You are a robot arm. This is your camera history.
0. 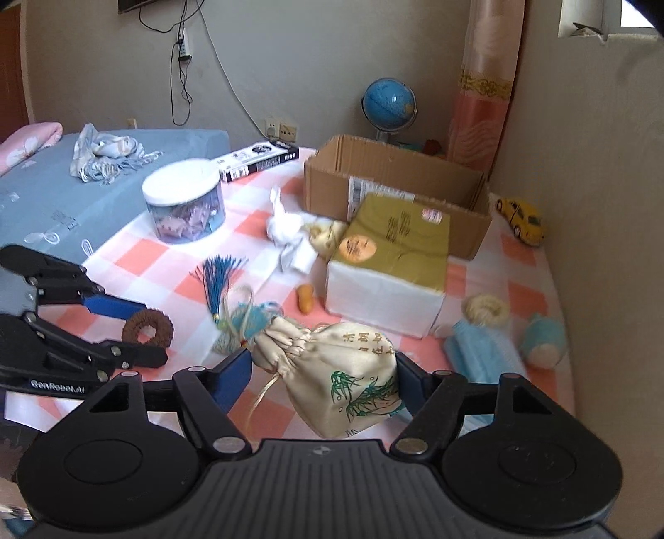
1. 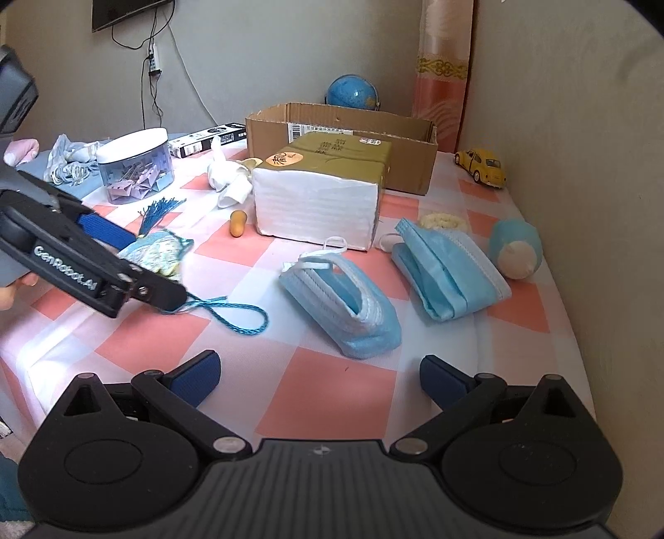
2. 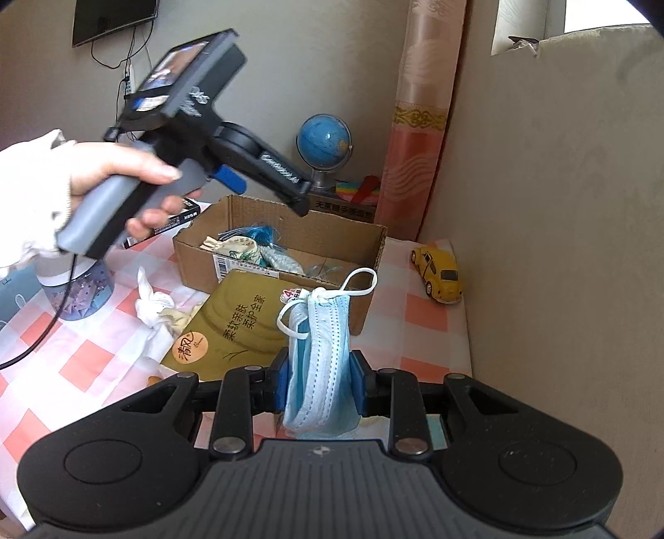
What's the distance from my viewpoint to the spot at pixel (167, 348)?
around 26.2 cm

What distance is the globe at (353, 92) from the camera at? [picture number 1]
around 97.6 cm

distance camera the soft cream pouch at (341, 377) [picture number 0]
around 11.9 cm

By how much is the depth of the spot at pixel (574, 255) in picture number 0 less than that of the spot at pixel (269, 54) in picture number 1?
78.9 cm

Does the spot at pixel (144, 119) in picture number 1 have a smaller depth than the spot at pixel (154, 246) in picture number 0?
no

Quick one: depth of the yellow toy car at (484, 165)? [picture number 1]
around 37.8 cm

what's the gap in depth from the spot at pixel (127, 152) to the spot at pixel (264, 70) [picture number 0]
around 45.0 cm

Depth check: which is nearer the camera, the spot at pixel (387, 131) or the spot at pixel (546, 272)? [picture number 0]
the spot at pixel (546, 272)

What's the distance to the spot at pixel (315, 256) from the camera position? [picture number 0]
around 30.4 cm

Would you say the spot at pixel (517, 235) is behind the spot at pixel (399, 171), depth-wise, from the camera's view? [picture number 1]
no

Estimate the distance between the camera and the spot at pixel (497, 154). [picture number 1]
around 45.8 cm

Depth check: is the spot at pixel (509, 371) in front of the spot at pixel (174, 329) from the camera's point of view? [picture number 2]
yes

